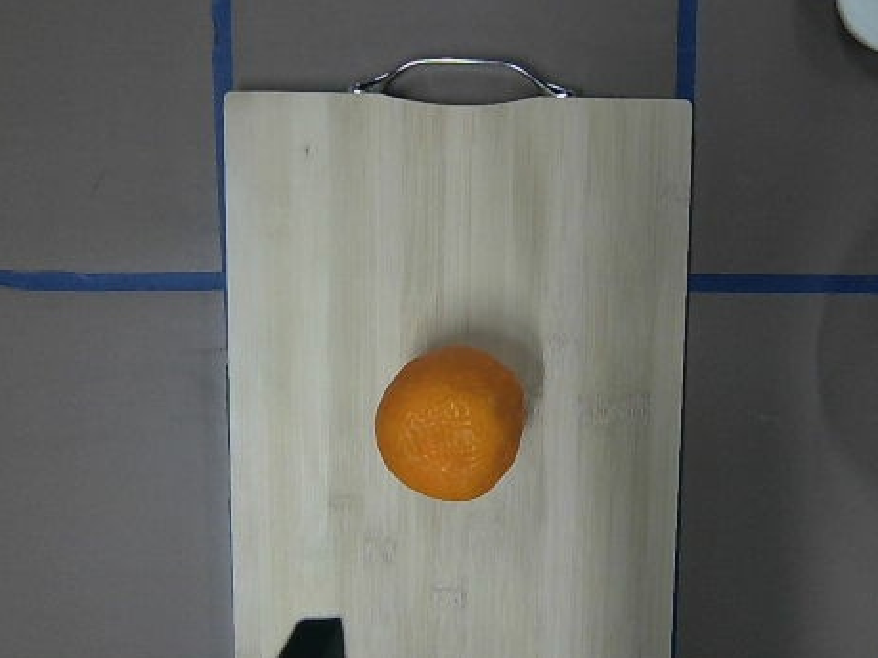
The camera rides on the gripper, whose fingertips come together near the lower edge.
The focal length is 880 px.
what's the forward distance to the orange @ (448, 423) from the fingertips along the gripper's axis
I need it in centimetres. Answer: 24.6
The orange @ (448, 423) sideways from the fingers: how far (centimetres)? Answer: 5.4 to the left
